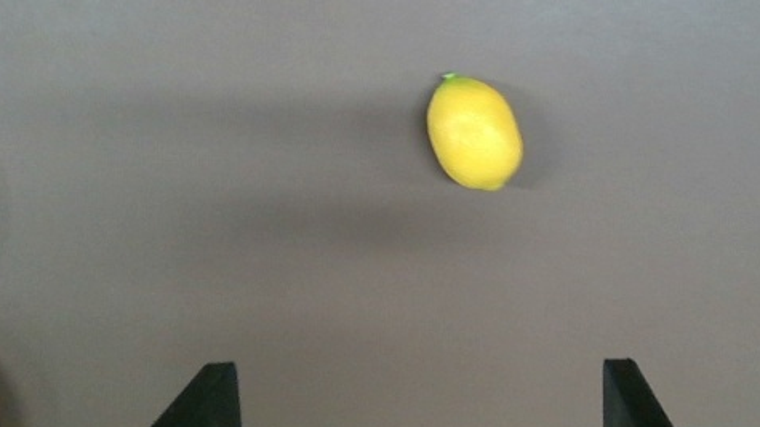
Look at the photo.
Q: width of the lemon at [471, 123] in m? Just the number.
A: 0.064
